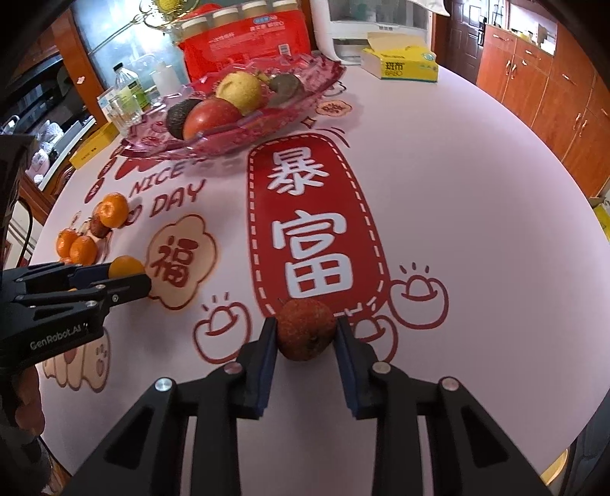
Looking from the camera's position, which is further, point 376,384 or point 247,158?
point 247,158

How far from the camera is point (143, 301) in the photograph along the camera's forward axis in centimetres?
16.1

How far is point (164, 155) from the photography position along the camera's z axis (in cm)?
15.5

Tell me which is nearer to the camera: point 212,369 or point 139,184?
point 212,369

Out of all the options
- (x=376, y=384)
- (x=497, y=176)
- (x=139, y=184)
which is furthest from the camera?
(x=139, y=184)

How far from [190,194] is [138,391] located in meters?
0.193

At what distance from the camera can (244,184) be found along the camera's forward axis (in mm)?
207

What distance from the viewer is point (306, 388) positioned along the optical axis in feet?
0.399

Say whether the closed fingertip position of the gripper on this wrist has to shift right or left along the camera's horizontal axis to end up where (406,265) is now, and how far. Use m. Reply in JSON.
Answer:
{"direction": "right", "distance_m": 0.068}

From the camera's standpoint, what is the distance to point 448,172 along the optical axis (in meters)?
0.188

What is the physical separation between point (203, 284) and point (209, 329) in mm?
35

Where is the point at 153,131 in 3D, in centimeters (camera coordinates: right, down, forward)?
(-20.4, -17.5, 22.4)

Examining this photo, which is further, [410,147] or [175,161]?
[175,161]

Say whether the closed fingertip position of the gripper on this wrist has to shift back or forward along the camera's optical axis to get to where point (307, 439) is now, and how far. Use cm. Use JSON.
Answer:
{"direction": "back", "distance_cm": 2.3}

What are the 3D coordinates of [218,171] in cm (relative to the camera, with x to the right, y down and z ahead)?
(-9.4, -9.7, 22.4)

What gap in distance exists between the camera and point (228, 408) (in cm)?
6.2

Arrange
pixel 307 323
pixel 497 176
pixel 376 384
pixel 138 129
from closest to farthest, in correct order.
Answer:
pixel 376 384 < pixel 307 323 < pixel 497 176 < pixel 138 129

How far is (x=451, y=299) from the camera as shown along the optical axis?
0.439 feet

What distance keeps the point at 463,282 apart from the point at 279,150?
8.35 inches

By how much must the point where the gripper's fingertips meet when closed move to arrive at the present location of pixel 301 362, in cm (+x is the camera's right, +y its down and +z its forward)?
(-0.4, 2.2, 0.0)

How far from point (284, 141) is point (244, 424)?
0.262 meters

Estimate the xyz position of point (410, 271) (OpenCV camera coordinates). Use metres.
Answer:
(0.071, 0.006, 0.147)

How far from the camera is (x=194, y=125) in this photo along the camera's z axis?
0.187 metres

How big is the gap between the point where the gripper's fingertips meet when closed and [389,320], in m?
0.050

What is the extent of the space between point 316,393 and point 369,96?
1.235 feet

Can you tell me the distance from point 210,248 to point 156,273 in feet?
0.186

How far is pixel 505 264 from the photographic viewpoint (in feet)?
0.452
